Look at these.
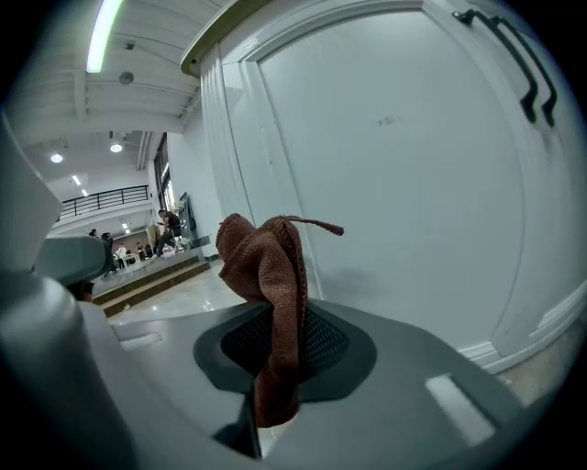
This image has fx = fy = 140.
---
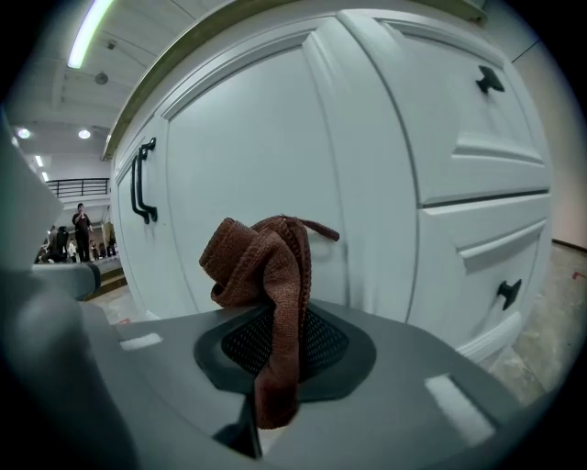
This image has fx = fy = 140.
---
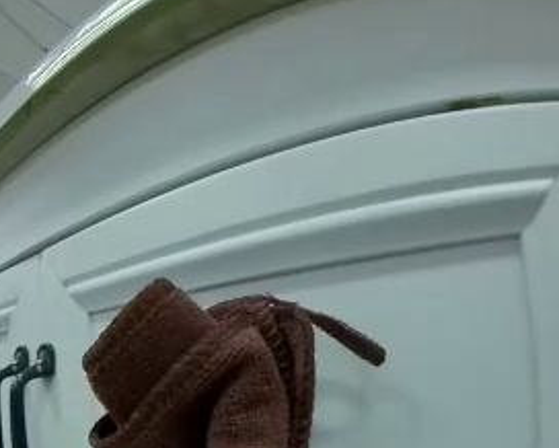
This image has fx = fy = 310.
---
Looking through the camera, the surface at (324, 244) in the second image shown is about 9.5 cm away.
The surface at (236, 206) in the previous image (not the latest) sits 10.9 cm from the camera.
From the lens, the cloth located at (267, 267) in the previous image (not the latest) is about 8.2 cm away.
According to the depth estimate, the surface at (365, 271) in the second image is 8.9 cm from the camera.
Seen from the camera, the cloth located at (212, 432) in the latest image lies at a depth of 7.1 cm.
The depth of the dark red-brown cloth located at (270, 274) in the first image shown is 8.5 cm.
